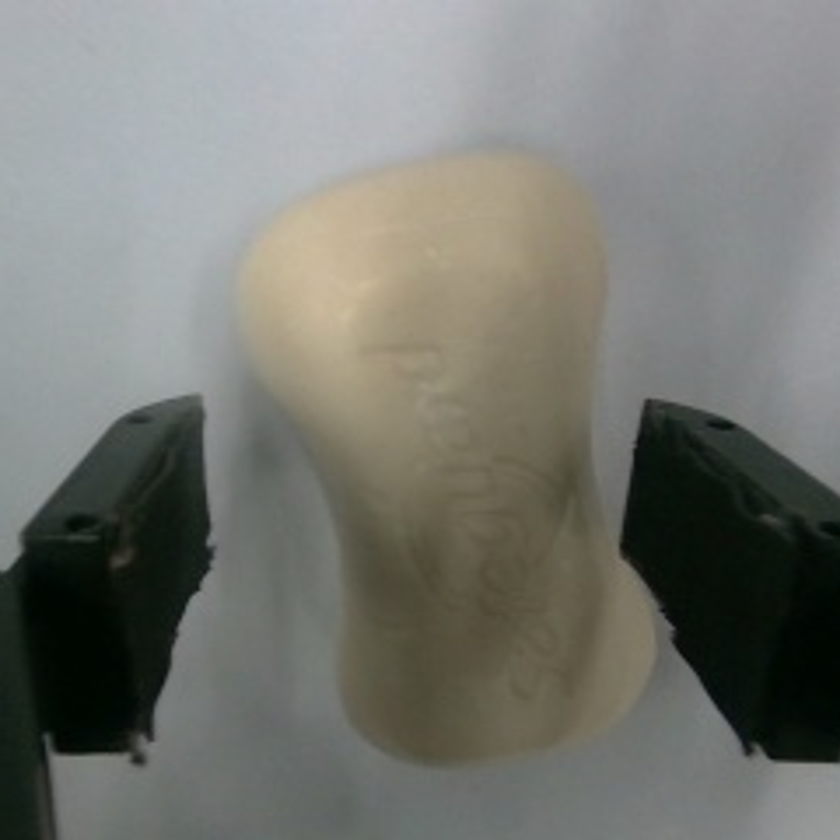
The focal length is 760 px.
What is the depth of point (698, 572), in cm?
8.3
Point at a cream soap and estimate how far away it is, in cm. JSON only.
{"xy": [460, 474], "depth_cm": 10.5}
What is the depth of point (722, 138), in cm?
12.2
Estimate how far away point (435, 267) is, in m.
0.101
